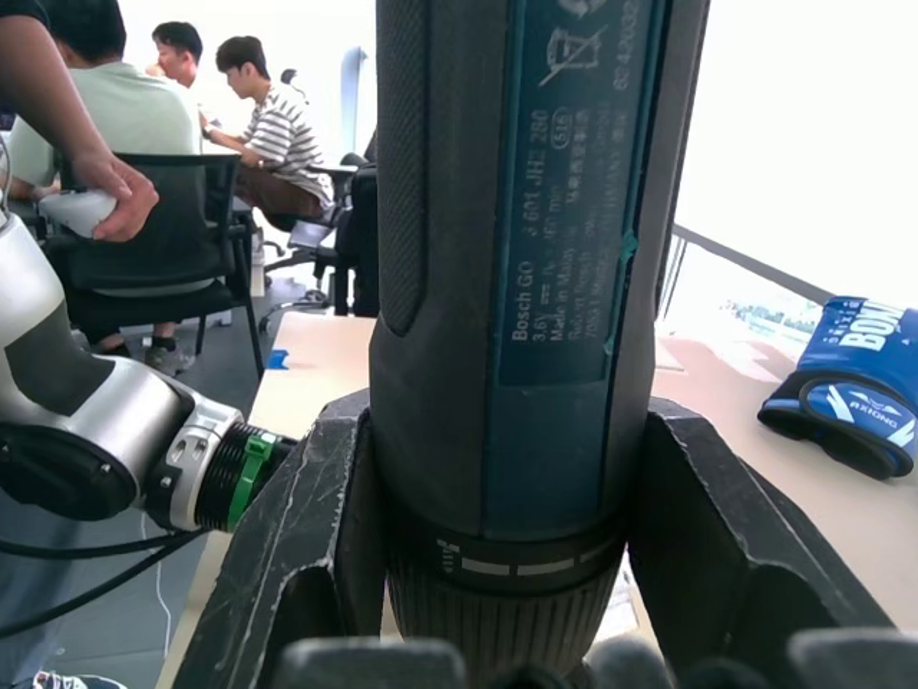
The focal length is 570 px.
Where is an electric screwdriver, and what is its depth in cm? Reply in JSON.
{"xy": [531, 139], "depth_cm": 5.5}
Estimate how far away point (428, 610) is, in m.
0.08
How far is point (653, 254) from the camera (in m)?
0.06
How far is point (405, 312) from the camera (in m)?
0.07
